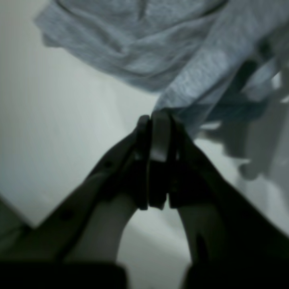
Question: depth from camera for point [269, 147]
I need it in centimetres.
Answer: 24.9 cm

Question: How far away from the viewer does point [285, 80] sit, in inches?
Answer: 8.4 in

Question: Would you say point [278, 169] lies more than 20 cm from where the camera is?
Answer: yes

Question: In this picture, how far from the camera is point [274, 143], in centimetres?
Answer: 24.5 cm

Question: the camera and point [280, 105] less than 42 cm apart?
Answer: yes

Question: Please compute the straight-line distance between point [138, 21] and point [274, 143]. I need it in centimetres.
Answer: 21.6 cm

